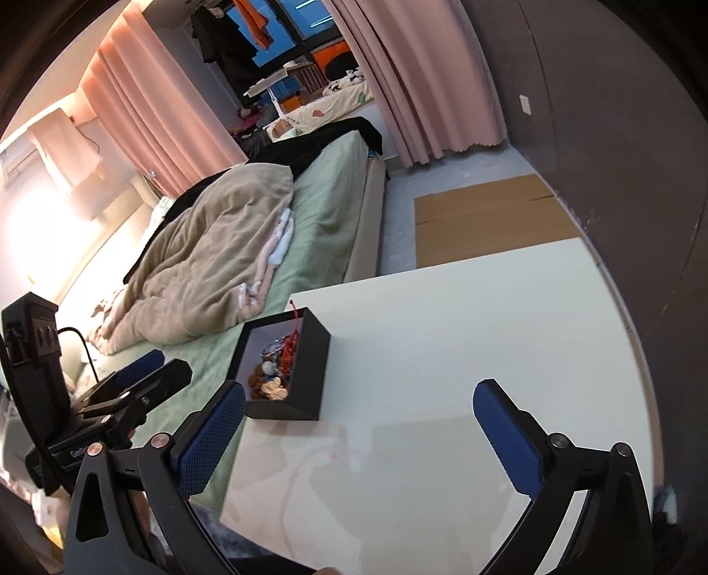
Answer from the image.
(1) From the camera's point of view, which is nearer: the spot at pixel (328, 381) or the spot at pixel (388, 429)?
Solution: the spot at pixel (388, 429)
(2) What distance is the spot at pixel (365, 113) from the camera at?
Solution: 133.9 cm
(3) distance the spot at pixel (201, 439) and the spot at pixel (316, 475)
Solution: 20.9 cm
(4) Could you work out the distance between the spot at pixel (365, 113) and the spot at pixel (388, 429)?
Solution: 166.8 cm
